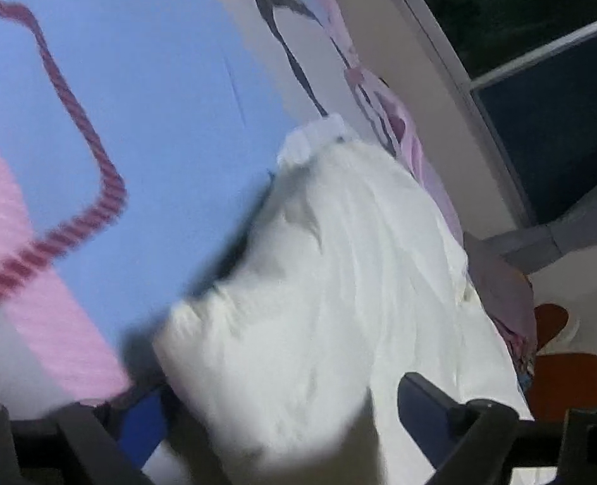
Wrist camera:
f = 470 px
1. Estimate depth: the bed cover near (x=61, y=80).
The bed cover near (x=61, y=80) lies at roughly 138 millimetres from the camera.
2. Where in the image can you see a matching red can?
I can't spot any matching red can.
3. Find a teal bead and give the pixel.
I can't spot any teal bead.
